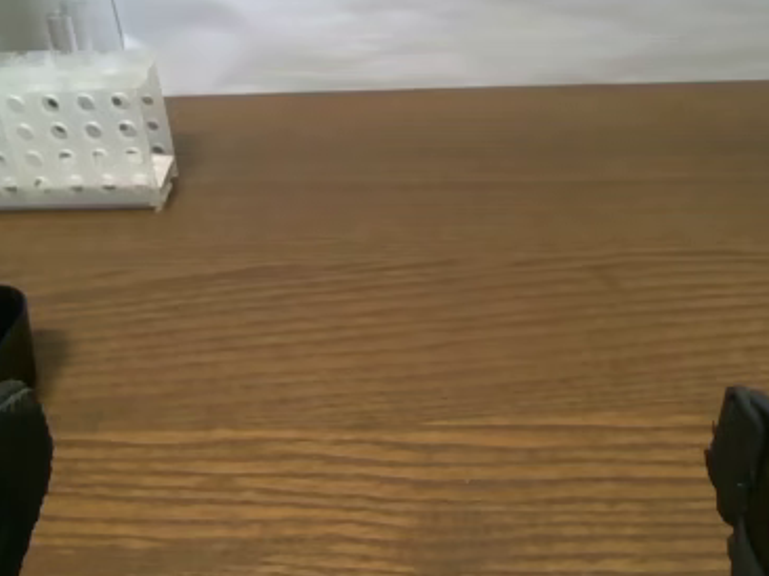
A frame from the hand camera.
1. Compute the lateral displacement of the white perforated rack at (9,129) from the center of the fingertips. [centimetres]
From here, 25.7cm to the left.
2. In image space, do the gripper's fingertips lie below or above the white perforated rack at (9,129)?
The gripper's fingertips appear below the white perforated rack at (9,129) in the frame.
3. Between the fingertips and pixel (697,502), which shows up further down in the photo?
In the photo, pixel (697,502) appears further down.
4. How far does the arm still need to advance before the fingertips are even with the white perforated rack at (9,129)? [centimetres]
Roughly 31.0cm ahead of the tips.
